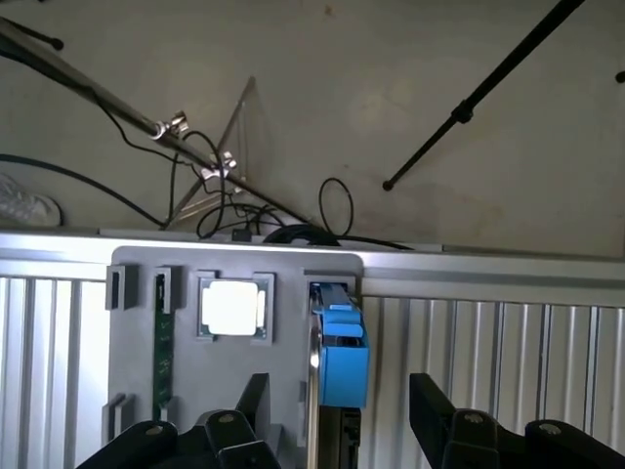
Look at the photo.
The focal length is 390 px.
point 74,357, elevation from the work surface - 0.0 cm.
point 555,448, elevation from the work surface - 23.6 cm.
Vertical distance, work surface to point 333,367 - 15.9 cm.
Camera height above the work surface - 32.2 cm.
